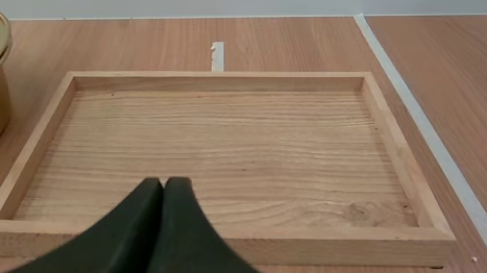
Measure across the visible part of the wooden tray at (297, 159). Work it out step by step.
Actual size ≈ 26.0 cm
Opposite edges: (13, 166), (419, 169)
Apparent size = √((419 − 13)² + (169 − 166)²) = 406 px
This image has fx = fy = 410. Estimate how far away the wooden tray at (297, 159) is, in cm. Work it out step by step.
Depth = focal length × actual size / apparent size = 410 × 26.0 / 406 = 26.3 cm
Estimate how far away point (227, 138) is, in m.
0.30
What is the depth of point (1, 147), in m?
0.31
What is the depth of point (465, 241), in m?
0.24
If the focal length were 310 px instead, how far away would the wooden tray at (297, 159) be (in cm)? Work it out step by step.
Depth = focal length × actual size / apparent size = 310 × 26.0 / 406 = 19.9 cm
